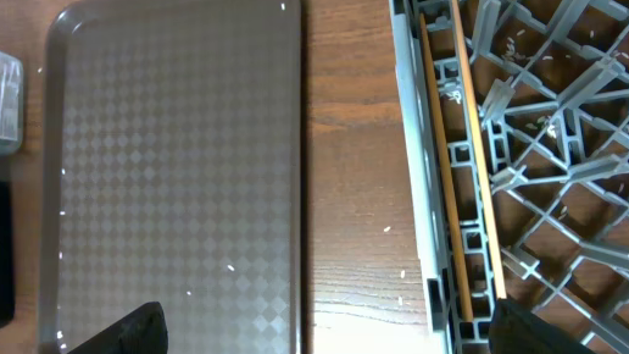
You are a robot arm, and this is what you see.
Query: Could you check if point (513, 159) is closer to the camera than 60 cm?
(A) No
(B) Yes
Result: (B)
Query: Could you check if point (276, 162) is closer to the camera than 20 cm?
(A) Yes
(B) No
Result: (B)
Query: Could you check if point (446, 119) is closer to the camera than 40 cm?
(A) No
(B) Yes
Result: (B)
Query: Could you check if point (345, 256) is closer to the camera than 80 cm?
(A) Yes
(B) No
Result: (A)
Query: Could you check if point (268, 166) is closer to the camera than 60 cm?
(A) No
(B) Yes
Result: (B)
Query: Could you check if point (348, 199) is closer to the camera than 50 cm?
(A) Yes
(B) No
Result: (A)
